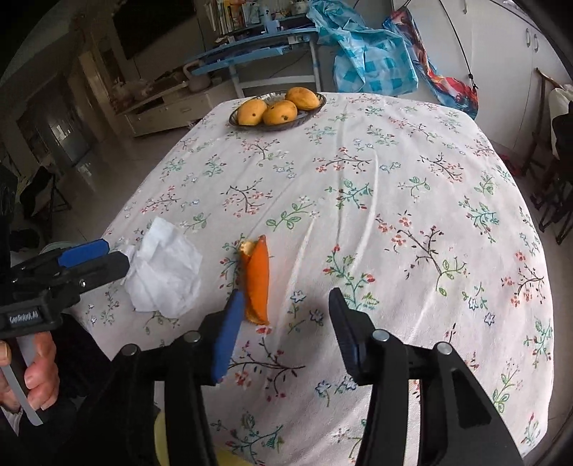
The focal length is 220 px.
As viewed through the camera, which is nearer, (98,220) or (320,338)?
(320,338)

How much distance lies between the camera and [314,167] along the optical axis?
0.216m

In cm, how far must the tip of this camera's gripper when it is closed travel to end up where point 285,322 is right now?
1.4

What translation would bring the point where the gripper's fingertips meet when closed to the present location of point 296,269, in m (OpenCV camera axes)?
(0.006, -0.017, 0.022)

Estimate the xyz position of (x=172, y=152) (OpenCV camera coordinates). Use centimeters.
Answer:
(-19.3, -14.8, 31.5)

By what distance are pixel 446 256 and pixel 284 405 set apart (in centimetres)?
14.7

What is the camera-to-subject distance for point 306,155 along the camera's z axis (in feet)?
0.763

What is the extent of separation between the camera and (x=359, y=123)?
259 mm

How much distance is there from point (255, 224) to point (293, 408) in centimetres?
14.2

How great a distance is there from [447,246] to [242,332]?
15.8cm

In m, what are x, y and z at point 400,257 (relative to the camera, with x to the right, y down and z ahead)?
(0.080, 0.012, 0.140)

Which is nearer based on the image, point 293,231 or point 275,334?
point 275,334

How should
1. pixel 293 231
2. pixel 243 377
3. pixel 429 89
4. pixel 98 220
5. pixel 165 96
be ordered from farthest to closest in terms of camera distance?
pixel 165 96, pixel 98 220, pixel 429 89, pixel 293 231, pixel 243 377

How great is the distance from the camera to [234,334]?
0.302 ft

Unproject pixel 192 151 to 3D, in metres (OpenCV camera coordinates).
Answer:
(-0.145, -0.138, 0.297)

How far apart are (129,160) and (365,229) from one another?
2.347 metres

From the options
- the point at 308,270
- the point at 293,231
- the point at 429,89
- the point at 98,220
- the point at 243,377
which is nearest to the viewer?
the point at 243,377

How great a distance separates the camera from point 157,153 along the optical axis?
150.5 centimetres

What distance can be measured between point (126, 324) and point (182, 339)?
124 millimetres

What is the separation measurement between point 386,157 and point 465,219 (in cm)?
10.7

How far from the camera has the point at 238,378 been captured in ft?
0.366

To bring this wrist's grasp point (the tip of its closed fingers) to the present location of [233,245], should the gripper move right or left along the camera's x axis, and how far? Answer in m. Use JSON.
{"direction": "left", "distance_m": 0.044}

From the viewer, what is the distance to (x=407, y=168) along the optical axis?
0.192 metres

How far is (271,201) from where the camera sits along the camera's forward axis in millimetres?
198

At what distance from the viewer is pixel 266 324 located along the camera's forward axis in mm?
131

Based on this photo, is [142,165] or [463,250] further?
[142,165]

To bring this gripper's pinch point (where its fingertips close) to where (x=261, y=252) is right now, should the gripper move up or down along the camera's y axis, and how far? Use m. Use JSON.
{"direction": "up", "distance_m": 0.028}
